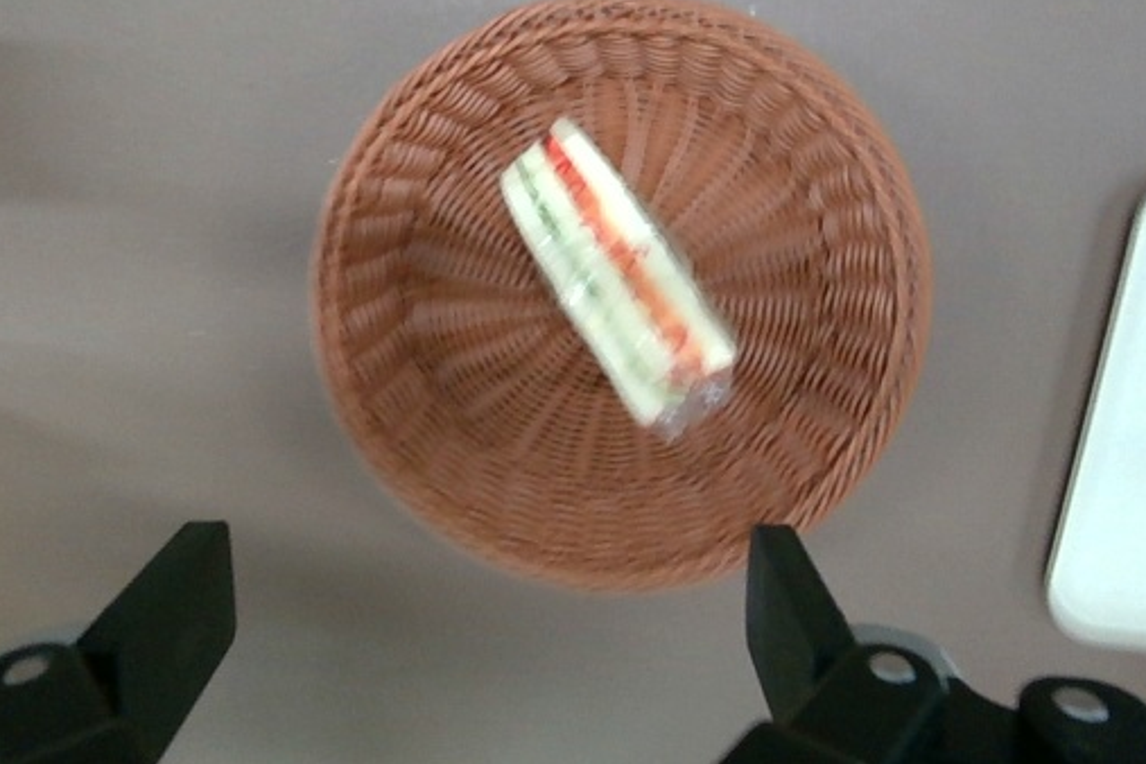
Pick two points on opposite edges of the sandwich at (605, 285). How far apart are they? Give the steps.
Physical size: about 5.2 cm
Edge pixels: (565, 312), (667, 245)
Size in the image = sqrt((667 - 565)^2 + (312 - 245)^2) = 122 px
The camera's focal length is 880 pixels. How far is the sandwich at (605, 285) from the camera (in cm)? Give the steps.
Distance from the camera = focal length * physical size / size in the image = 880 * 5.2 / 122 = 37.5 cm
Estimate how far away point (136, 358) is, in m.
0.488
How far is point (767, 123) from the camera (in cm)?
42.6
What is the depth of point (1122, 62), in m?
0.438
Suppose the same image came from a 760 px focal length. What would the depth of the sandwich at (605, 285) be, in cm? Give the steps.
Distance from the camera = focal length * physical size / size in the image = 760 * 5.2 / 122 = 32.4 cm
